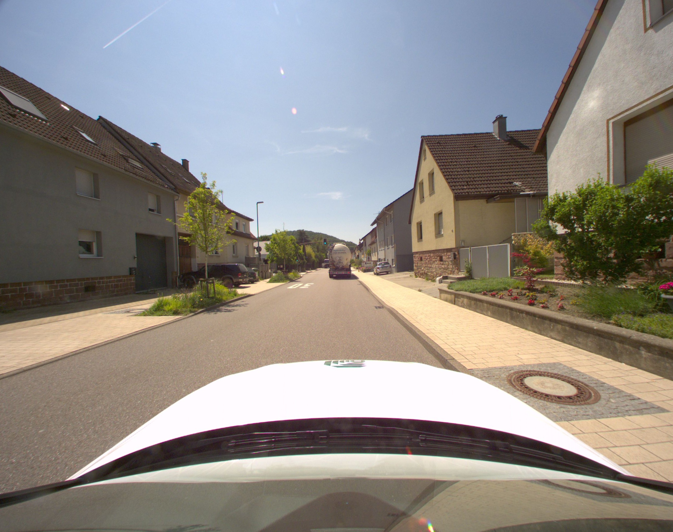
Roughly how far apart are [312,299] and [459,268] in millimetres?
7679

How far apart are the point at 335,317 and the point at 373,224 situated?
1350 inches

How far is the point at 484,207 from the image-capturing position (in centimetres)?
1298

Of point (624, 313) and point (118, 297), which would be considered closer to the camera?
point (624, 313)

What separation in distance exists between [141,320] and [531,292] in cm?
1060

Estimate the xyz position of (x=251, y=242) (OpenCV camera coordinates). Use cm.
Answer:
(-1200, -293, 3385)

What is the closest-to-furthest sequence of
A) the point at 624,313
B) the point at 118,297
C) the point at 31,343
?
1. the point at 624,313
2. the point at 31,343
3. the point at 118,297

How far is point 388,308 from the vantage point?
27.6 ft

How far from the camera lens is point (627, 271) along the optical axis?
4716mm

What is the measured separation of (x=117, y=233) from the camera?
44.1ft

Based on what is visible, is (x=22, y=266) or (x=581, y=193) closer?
(x=581, y=193)

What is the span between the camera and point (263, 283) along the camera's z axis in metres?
22.5

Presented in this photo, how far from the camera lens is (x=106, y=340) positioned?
5511mm

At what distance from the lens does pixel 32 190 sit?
32.1 ft

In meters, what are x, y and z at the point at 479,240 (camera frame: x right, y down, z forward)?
(7.14, -1.20, 13.02)

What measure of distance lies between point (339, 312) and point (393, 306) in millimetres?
1822

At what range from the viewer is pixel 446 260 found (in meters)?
14.5

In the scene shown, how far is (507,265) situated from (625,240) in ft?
17.0

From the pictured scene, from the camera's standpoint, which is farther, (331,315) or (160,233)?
(160,233)

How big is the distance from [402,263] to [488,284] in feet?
68.4

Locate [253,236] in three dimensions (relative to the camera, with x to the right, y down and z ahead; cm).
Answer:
(-1187, -375, 3404)

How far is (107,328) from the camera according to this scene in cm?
653

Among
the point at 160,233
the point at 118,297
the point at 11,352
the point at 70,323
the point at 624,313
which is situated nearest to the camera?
the point at 624,313
